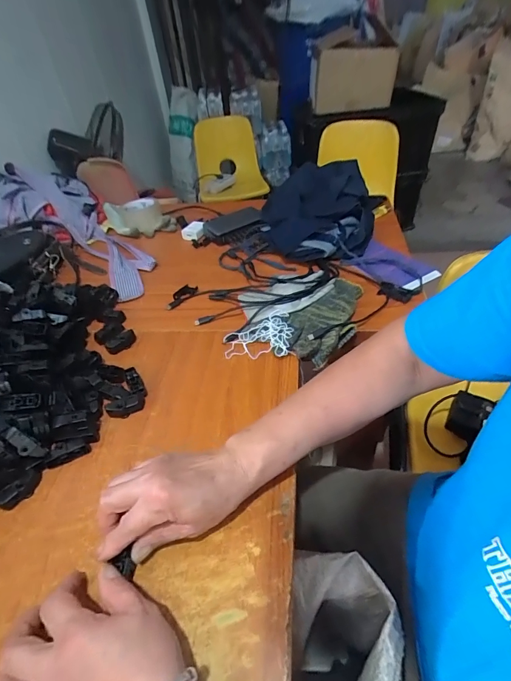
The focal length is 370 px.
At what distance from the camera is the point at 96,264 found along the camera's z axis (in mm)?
763

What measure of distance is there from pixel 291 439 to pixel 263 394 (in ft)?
0.43

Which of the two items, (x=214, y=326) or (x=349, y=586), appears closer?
(x=349, y=586)

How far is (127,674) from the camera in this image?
23.9 centimetres

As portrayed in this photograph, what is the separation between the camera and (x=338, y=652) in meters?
0.58

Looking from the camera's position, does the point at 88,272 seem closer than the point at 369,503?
No

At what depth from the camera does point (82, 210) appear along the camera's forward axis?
0.86 meters

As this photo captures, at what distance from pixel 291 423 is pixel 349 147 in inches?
59.09

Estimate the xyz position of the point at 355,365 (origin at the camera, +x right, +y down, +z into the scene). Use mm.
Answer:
(105, 27, 394)

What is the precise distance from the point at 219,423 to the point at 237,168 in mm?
2283

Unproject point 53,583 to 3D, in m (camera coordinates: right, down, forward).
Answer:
(-0.184, 0.221, 0.340)

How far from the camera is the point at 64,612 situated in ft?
0.90

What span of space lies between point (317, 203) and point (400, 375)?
50.4 centimetres

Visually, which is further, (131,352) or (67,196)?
(67,196)

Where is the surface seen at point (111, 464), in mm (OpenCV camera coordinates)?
(-163, 140, 421)

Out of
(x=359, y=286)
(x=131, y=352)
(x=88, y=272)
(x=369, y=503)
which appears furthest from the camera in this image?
(x=88, y=272)

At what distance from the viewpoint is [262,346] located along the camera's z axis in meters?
0.54

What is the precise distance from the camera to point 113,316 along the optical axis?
605mm

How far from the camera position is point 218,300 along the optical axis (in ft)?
2.08

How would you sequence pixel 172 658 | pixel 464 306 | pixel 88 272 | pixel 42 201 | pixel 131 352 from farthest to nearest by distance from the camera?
pixel 42 201 > pixel 88 272 > pixel 131 352 > pixel 464 306 > pixel 172 658

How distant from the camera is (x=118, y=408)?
0.46 m

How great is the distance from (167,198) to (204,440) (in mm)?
1610

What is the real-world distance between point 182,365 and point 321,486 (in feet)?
0.82
